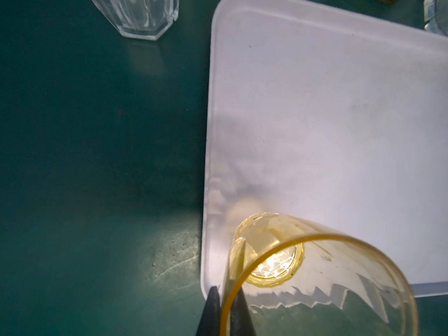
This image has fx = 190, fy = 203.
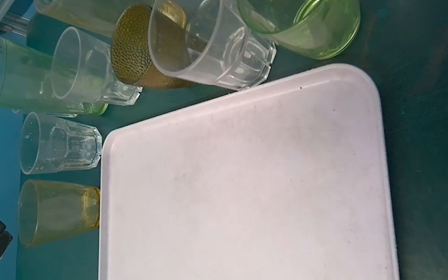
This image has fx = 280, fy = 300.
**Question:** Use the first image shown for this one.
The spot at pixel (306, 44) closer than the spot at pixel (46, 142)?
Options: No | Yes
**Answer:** No

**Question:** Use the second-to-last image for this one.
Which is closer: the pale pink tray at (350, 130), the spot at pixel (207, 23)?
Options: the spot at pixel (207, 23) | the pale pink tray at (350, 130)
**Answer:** the spot at pixel (207, 23)

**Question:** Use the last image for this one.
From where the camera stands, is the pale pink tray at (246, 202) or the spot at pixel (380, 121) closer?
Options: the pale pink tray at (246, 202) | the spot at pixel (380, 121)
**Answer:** the spot at pixel (380, 121)

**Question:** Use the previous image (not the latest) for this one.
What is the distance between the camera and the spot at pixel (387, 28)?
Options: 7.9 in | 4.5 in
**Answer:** 7.9 in

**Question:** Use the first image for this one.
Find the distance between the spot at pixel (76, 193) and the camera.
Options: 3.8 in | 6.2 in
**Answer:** 6.2 in

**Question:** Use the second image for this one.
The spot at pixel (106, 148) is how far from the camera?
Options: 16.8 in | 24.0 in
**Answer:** 16.8 in

